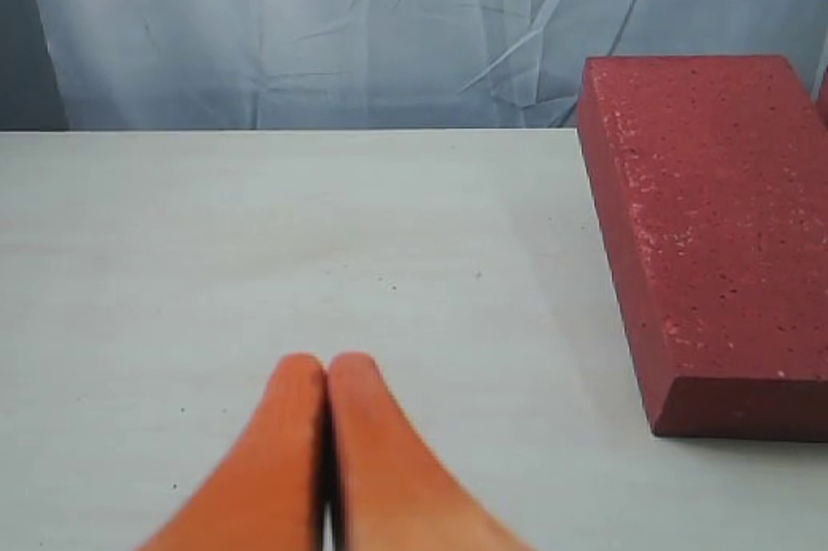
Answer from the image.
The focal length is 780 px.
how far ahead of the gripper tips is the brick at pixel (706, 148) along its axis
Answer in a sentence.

The remaining forward travel before the fingers are even with the brick at pixel (706, 148) is 31.7 centimetres.

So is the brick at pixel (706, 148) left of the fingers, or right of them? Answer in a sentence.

With respect to the fingers, the brick at pixel (706, 148) is located on the right.

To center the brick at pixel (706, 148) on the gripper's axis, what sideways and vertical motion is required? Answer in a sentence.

The alignment correction needed for the brick at pixel (706, 148) in the gripper's own frame is 21.2 centimetres to the right and 5.0 centimetres down.

